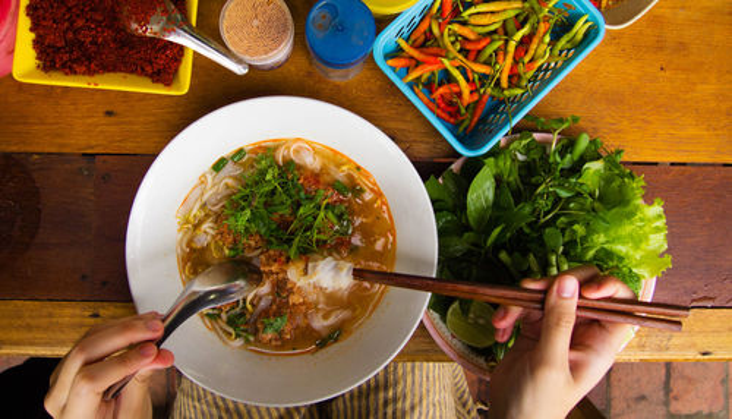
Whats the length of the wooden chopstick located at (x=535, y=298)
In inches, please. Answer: It comes to about 7.9 inches.
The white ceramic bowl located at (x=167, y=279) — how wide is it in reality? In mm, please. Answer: Maybe 215 millimetres.
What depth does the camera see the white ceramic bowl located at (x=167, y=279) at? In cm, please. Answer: Depth: 37.9 centimetres.
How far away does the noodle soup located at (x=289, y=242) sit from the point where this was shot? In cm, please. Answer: Roughly 39.8 centimetres from the viewpoint.
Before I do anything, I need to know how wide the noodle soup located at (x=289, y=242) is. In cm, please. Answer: Looks like 16.0 centimetres.
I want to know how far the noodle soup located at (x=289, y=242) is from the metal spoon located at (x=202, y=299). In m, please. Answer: About 0.076 metres, straight-line.
